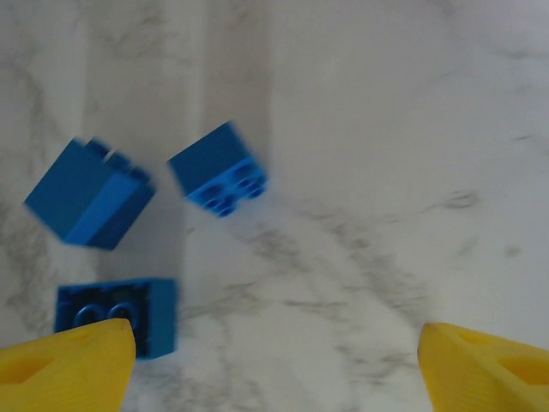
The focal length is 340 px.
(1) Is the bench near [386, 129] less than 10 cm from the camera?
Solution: no
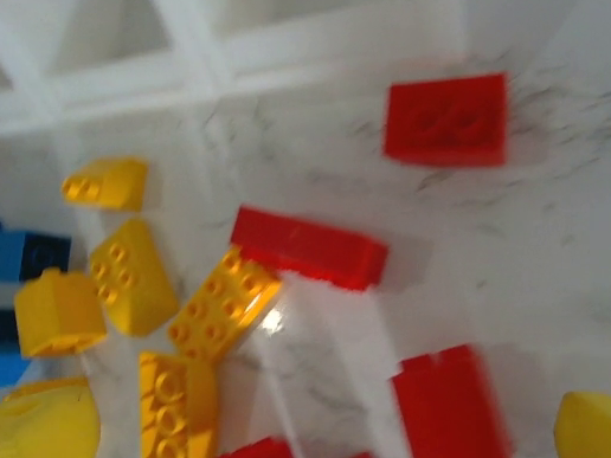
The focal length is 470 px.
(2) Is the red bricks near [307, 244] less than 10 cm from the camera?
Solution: no
